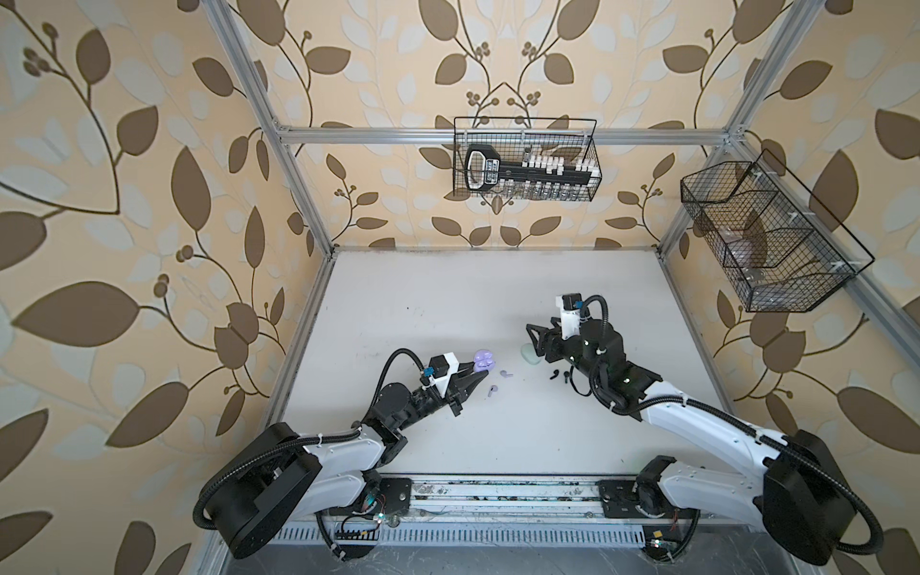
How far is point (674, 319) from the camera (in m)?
1.05
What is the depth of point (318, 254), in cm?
123.4
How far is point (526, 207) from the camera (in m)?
1.13
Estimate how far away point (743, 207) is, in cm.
86.3
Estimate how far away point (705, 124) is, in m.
0.92
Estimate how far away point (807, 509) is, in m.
0.39
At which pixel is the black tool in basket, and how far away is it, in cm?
(485, 170), 85.4 cm
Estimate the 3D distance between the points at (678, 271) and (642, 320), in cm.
30.7
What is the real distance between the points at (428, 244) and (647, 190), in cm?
72.9
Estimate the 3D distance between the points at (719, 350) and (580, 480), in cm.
56.3
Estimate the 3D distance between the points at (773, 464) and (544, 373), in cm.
54.6
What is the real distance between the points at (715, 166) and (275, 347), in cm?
121.5
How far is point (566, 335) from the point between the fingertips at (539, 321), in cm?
10.4
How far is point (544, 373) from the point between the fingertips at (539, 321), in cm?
20.0
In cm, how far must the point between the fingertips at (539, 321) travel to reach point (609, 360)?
23.0
